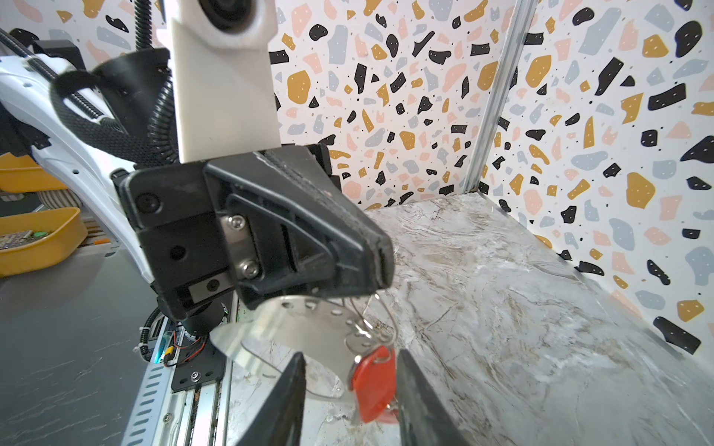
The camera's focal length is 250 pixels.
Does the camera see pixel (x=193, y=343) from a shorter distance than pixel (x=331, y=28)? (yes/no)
Yes.
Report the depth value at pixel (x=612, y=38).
Pixel (x=612, y=38) sits about 46.5 centimeters away.
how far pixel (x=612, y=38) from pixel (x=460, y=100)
Around 29.3 centimeters, point to point.
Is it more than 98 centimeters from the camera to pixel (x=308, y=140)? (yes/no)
No.
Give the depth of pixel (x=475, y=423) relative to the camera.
34.3 centimeters, roughly.
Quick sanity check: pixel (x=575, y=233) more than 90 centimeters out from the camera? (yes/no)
No.
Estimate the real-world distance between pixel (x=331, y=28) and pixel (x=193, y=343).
Just about 63.1 centimeters.
